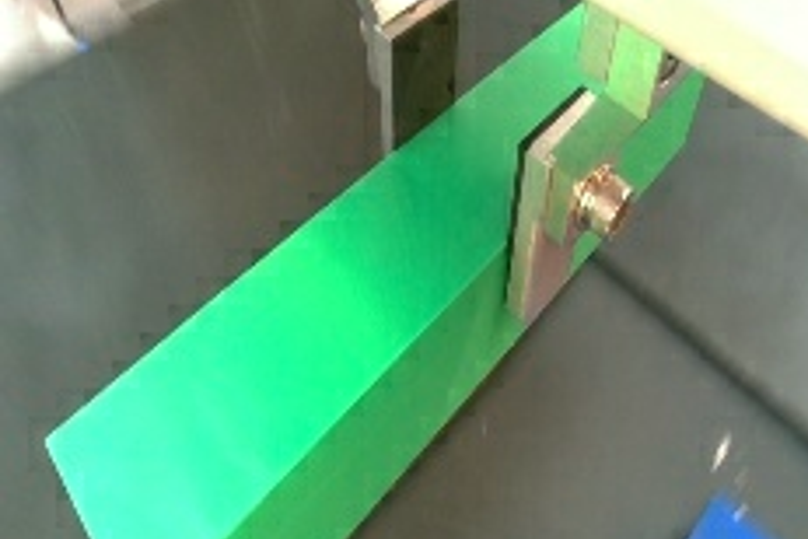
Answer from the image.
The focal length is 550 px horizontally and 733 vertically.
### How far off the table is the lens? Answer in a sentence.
The camera is at 0.274 m.

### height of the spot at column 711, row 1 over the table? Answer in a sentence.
Its height is 0.245 m.

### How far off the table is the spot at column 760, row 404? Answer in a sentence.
It's 0.000 m up.

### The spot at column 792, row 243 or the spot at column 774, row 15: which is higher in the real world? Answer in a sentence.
The spot at column 774, row 15 is higher.

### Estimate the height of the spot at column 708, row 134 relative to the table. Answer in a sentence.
Its height is 0.072 m.

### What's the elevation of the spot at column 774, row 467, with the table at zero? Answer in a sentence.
It's 0.000 m up.

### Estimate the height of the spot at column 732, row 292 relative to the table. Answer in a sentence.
Its height is 0.028 m.

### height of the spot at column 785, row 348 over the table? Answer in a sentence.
It's 0.023 m up.

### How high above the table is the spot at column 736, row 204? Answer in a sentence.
Its height is 0.055 m.

